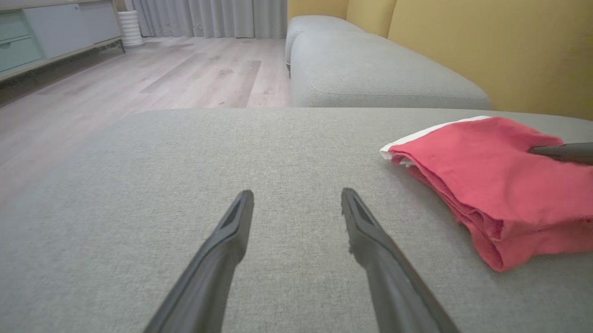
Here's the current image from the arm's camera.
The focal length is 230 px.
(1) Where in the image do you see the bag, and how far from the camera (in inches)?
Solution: no bag in view
